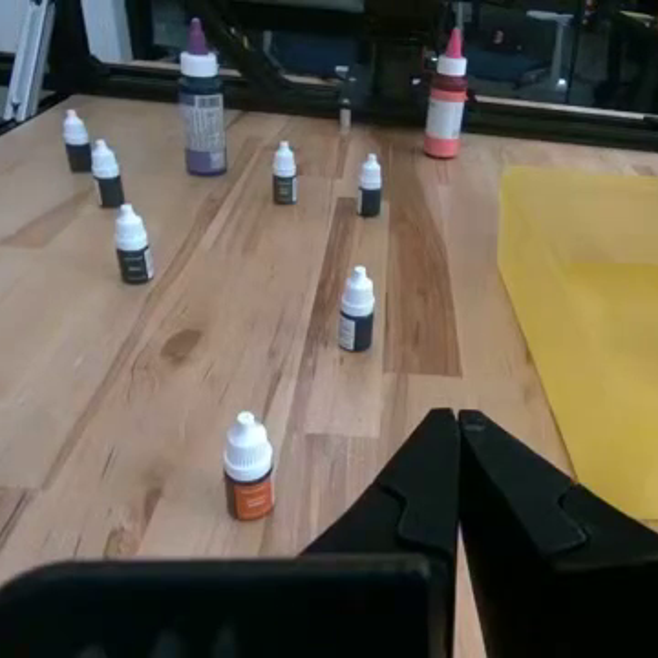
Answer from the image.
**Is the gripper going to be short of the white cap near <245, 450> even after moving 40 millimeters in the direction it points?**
Yep

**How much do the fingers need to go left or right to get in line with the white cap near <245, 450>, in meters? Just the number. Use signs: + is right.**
-0.07

